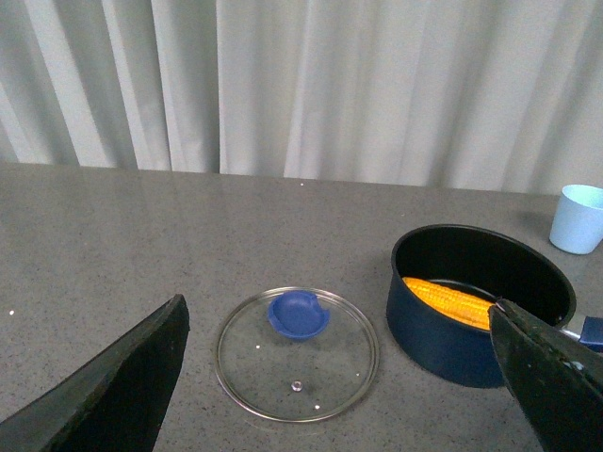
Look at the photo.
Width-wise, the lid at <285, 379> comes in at 16.5 centimetres.
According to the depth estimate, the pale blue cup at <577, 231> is 52.9 centimetres from the camera.
